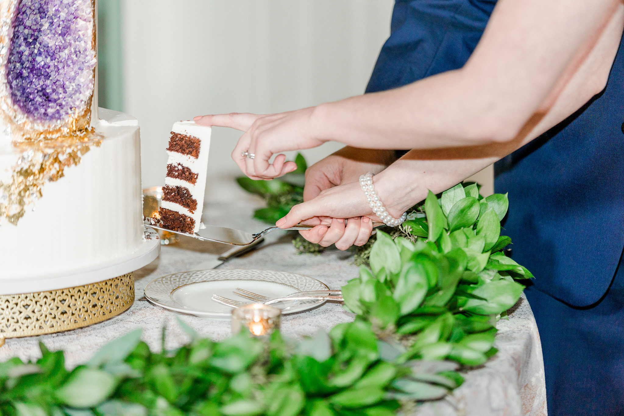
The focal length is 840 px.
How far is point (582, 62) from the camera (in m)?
0.85
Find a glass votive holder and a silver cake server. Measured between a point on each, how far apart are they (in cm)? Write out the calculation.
Glass votive holder: pixel (153, 212), depth ~ 105.2 cm
Silver cake server: pixel (235, 234), depth ~ 97.7 cm
Gap across the image ~ 11.3 cm
Depth gap = 105.2 - 97.7 = 7.5 cm
Total distance = sqrt(gap across the image**2 + depth gap**2) = sqrt(11.3**2 + 7.5**2) = 13.6 cm
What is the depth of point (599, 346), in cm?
98.0
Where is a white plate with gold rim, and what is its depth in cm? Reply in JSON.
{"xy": [225, 285], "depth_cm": 92.4}
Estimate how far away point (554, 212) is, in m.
0.97
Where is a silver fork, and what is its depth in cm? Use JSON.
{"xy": [269, 302], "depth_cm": 85.2}
